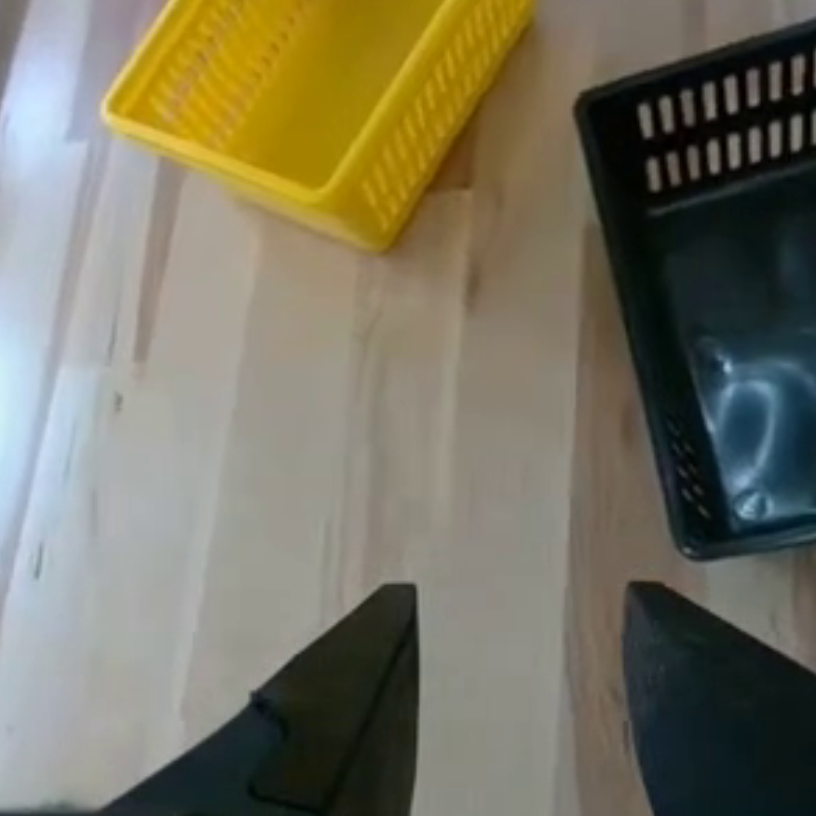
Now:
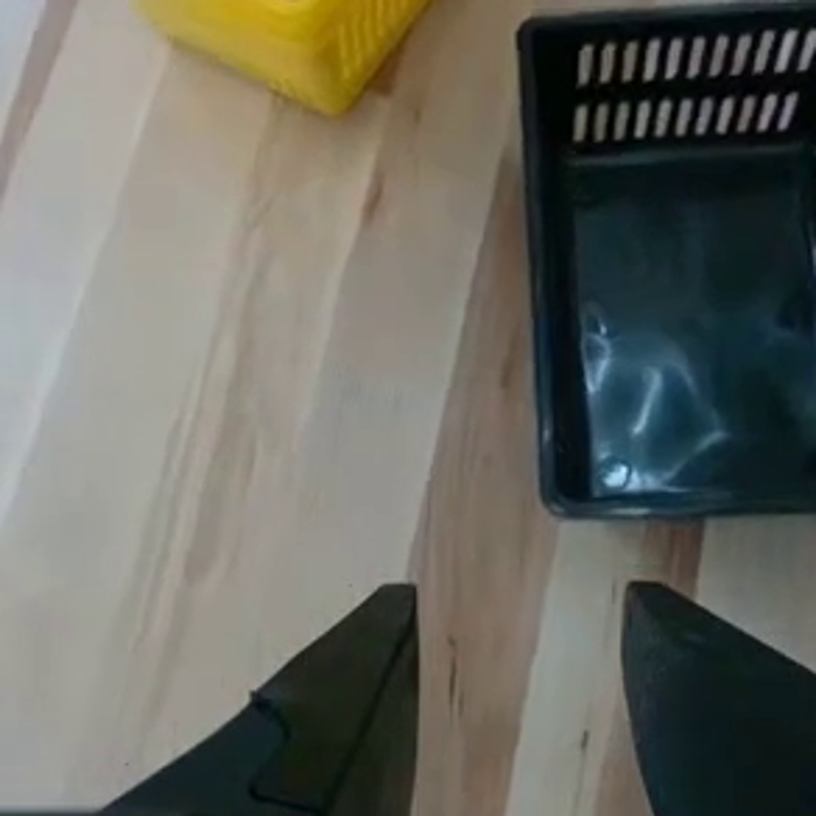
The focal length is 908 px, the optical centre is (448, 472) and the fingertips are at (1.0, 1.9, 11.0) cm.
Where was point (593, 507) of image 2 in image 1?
[728, 545]
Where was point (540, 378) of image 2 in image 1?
[653, 427]
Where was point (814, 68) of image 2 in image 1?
out of view
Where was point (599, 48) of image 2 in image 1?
[655, 104]
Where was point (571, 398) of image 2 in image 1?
[694, 438]
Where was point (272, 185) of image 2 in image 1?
[378, 295]
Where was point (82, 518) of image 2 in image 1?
[260, 625]
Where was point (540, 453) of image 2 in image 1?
[666, 500]
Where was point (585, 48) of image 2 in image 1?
[642, 107]
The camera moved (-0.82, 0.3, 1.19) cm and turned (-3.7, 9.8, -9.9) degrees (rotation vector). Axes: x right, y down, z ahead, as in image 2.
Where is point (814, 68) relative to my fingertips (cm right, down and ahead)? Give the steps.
Match in image 1: out of view, so can't triangulate
Depth by eye ≈ 28.9 cm
Right of the camera ≈ 11.8 cm
Down from the camera ≈ -13.0 cm
Offset = (right, down, depth) - fingertips = (11.8, -13.0, 28.9) - (1.0, 1.9, 11.0) = (10.8, -14.9, 17.9) cm
Is that point where the fingertips would close? no
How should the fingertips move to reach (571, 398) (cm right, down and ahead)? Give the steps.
Match in image 1: (694, 438)
Lens distortion: small
Without the rotation = (694, 438) rotated by (3.7, -9.8, 9.9) degrees = (541, 410)
Shift in x = 541 - 571 = -30 px
Pixels from centre = 541 - 448 = 93 px
Depth = (focal length * move right - pixels from centre * move ahead) / shift = (908 * (-0.82) - 93 * 1.19) / (-30) = (-744.56 - 110.67) / (-30) = -855.23 / (-30) = 28.5 cm
Right of the camera = (x - centre x) * depth / focal length = (571 - 448) * 28.5 / 908 = 3.9 cm
Down from the camera = (y - centre y) * depth / focal length = (398 - 472) * 28.5 / 908 = -2.3 cm
Offset = (right, down, depth) - fingertips = (3.9, -2.3, 28.5) - (1.0, 1.9, 11.0) = (2.9, -4.2, 17.5) cm
Is that point where the fingertips would close? no
